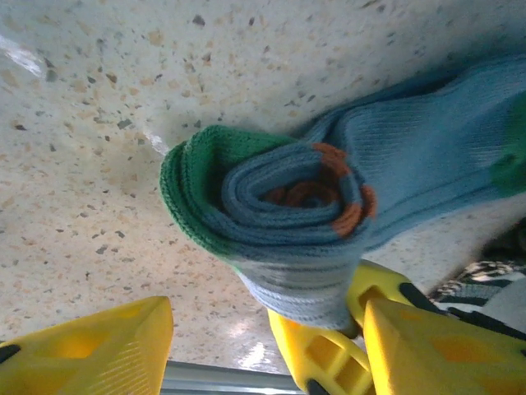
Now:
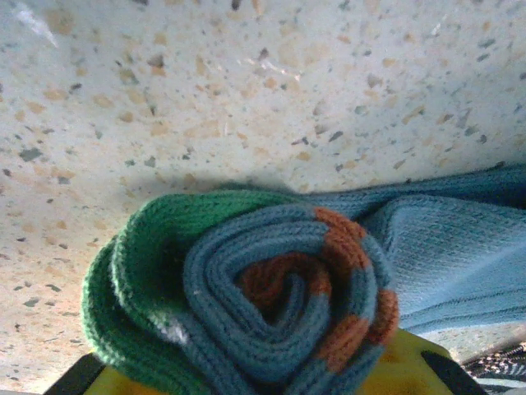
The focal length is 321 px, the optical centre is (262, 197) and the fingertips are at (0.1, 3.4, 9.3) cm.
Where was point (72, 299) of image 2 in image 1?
[132, 244]
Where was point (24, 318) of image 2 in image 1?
[93, 265]
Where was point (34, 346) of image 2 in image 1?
[96, 295]
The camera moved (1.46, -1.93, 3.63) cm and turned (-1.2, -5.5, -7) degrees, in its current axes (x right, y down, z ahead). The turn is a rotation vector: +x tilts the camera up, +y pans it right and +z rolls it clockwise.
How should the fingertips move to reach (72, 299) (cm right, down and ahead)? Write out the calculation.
Match in image 1: (132, 244)
Lens distortion: small
Corrected for the turn = (132, 244) rotated by (1.2, 5.5, 7) degrees = (163, 222)
Disparity in x = 163 - 72 = 91 px
Pixels from centre = 163 - 262 = -99 px
Depth = (focal length * move right - pixels from centre * move ahead) / disparity = (321 * 1.46 - (-99) * 3.63) / 91 = (468.66 - (-359.37)) / 91 = 828.03 / 91 = 9.1 cm
Right of the camera = (x - centre x) * depth / focal length = (72 - 262) * 9.1 / 321 = -5.4 cm
Down from the camera = (y - centre y) * depth / focal length = (299 - 197) * 9.1 / 321 = 2.9 cm
From the fingertips = (right, down, depth) - fingertips = (-5.4, 2.9, 9.1) - (0.1, 3.4, 9.3) = (-5.5, -0.5, -0.2) cm
Would the fingertips close on that exact spot? no
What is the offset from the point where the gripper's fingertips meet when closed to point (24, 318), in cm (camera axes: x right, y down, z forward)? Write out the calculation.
Match in image 1: (93, 265)
Lens distortion: small
Corrected for the turn = (93, 265) rotated by (1.2, 5.5, 7) degrees = (125, 237)
Disparity in x = 125 - 24 = 101 px
Pixels from centre = 125 - 262 = -137 px
Depth = (focal length * move right - pixels from centre * move ahead) / disparity = (321 * 1.46 - (-137) * 3.63) / 101 = (468.66 - (-497.31)) / 101 = 965.97 / 101 = 9.6 cm
Right of the camera = (x - centre x) * depth / focal length = (24 - 262) * 9.6 / 321 = -7.1 cm
Down from the camera = (y - centre y) * depth / focal length = (318 - 197) * 9.6 / 321 = 3.6 cm
From the fingertips = (right, down, depth) - fingertips = (-7.1, 3.6, 9.6) - (0.1, 3.4, 9.3) = (-7.2, 0.2, 0.3) cm
Would the fingertips close on that exact spot? no
